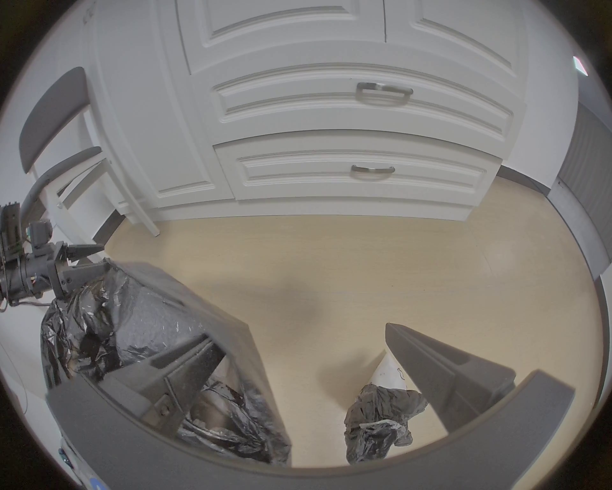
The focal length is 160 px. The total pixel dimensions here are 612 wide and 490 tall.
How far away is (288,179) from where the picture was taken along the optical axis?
16.65 inches

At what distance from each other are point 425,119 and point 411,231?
308 mm

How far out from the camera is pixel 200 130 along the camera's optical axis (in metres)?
0.316

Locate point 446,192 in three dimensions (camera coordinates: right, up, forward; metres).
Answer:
(0.403, 0.152, 0.374)

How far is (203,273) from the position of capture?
1.390 feet

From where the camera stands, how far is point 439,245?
40.7cm

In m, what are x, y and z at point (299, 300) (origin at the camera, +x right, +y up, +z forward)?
(-0.015, -0.124, 0.358)

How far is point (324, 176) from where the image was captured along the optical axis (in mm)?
405

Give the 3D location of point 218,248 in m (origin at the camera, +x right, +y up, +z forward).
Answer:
(-0.273, -0.011, 0.478)

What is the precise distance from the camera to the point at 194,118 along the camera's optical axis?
289 millimetres

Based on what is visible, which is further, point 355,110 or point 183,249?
point 183,249

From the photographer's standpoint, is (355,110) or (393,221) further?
(393,221)

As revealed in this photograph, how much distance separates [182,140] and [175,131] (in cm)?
3.3

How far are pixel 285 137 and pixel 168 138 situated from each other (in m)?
0.340

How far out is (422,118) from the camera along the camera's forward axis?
0.799 feet

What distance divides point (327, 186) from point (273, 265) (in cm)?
25.2

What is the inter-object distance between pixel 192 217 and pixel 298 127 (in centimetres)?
54.1

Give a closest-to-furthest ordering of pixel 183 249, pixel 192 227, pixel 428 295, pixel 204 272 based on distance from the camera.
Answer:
1. pixel 428 295
2. pixel 204 272
3. pixel 183 249
4. pixel 192 227

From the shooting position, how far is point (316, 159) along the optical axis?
0.371 m

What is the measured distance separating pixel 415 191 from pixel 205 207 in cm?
68.3

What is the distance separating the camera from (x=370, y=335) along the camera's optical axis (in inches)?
11.56

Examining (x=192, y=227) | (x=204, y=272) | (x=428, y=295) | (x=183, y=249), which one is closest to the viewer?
(x=428, y=295)
